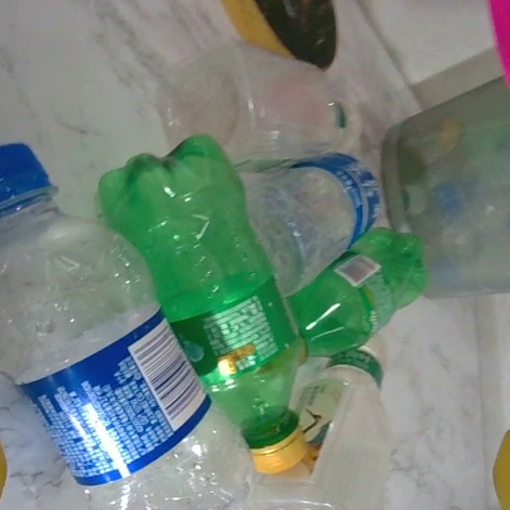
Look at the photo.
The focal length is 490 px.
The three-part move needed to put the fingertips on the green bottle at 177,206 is 1.2 inches left, 0.3 inches up and 4.8 inches forward.
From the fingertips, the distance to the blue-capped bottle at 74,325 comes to 3.2 inches.
